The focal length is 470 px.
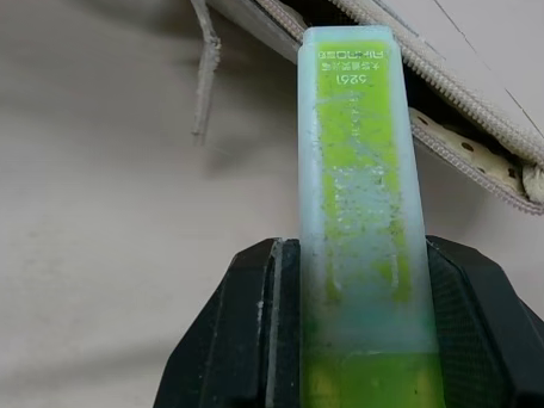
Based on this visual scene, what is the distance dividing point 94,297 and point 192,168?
0.061 meters

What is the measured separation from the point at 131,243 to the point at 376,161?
10.8 cm

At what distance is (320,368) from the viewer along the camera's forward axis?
0.260ft

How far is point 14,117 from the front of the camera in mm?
192

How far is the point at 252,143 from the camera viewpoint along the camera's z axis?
0.202 metres

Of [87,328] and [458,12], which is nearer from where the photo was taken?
[87,328]

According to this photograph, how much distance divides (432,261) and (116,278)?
4.61 inches

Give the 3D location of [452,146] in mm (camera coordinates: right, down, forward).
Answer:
(50, -16, 127)

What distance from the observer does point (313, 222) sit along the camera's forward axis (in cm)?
9.1

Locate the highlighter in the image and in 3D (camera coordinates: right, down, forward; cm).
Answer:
(354, 204), at (1.6, 0.0, 9.1)

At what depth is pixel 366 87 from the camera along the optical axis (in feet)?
0.344

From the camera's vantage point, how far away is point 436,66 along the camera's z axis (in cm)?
11.3

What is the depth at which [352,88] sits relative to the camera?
0.105 metres

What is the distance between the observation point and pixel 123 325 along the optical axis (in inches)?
6.23

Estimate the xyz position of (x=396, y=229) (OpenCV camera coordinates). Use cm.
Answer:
(2.4, 0.5, 8.7)

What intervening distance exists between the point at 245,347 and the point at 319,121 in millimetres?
56

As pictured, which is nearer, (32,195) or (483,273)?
(483,273)

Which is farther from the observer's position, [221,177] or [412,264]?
[221,177]
